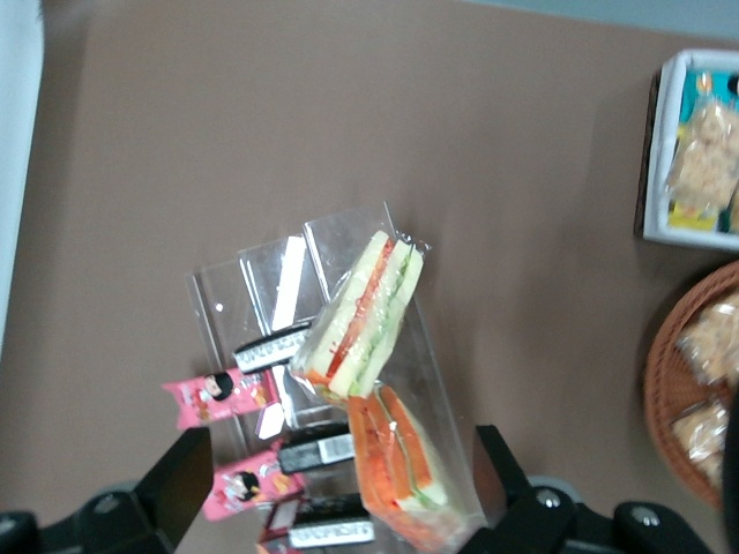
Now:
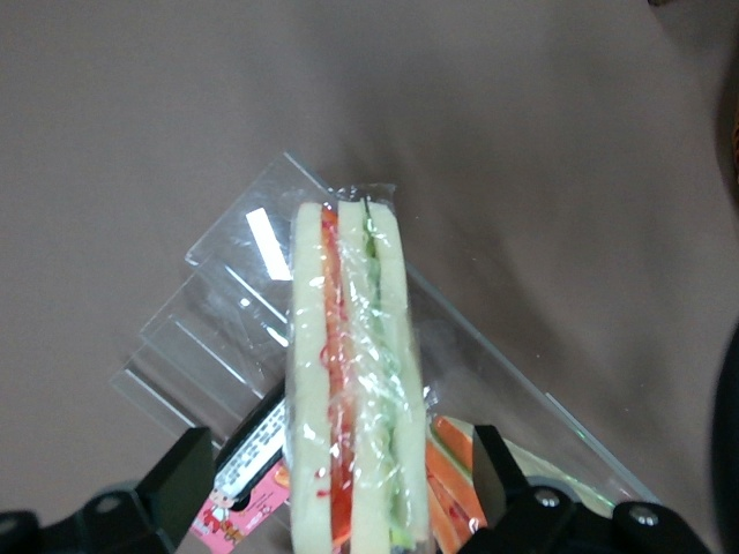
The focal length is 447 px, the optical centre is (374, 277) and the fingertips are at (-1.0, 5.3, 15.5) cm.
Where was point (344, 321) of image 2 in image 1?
[375, 293]
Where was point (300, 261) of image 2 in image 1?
[367, 254]
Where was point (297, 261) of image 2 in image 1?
[365, 253]
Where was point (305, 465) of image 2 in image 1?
[329, 336]
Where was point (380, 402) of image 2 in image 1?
[374, 333]
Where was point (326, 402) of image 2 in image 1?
[350, 319]
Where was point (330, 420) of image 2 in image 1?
[348, 327]
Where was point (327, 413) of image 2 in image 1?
[348, 324]
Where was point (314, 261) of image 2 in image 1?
[373, 258]
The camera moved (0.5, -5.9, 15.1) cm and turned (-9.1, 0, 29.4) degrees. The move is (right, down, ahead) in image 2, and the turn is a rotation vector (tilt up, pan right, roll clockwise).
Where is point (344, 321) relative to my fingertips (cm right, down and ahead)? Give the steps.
Same point in image 1: (375, 293)
Lens distortion: small
Corrected for the turn = (375, 293) rotated by (9.1, 0, -29.4) degrees = (365, 222)
Parallax in y = 222 - 321 = -99 px
Pixels from centre = 222 - 277 = -55 px
Depth = (focal length × move down - pixels from centre × move ahead) / parallax = (447 × (-5.9) - (-55) × 15.1) / (-99) = (-2637.3 - (-830.5)) / (-99) = -1806.8 / (-99) = 18.3 cm
Right of the camera = (x - centre x) × depth / focal length = (344 - 374) × 18.3 / 447 = -1.2 cm
Down from the camera = (y - centre y) × depth / focal length = (321 - 277) × 18.3 / 447 = 1.8 cm
From the fingertips = (right, down, depth) - fingertips = (-1.2, 1.8, 18.3) - (-1.0, 5.3, 15.5) = (-0.2, -3.5, 2.8) cm
Would the fingertips close on that exact spot? no
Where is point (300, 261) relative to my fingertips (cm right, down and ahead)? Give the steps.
Same point in image 1: (367, 254)
Lens distortion: small
Corrected for the turn = (367, 254) rotated by (9.1, 0, -29.4) degrees = (338, 191)
Parallax in y = 191 - 261 = -70 px
Pixels from centre = 191 - 277 = -86 px
Depth = (focal length × move down - pixels from centre × move ahead) / parallax = (447 × (-5.9) - (-86) × 15.1) / (-70) = (-2637.3 - (-1298.6)) / (-70) = -1338.7 / (-70) = 19.1 cm
Right of the camera = (x - centre x) × depth / focal length = (300 - 374) × 19.1 / 447 = -3.2 cm
Down from the camera = (y - centre y) × depth / focal length = (261 - 277) × 19.1 / 447 = -0.7 cm
From the fingertips = (right, down, depth) - fingertips = (-3.2, -0.7, 19.1) - (-1.0, 5.3, 15.5) = (-2.2, -6.0, 3.6) cm
Would the fingertips close on that exact spot? no
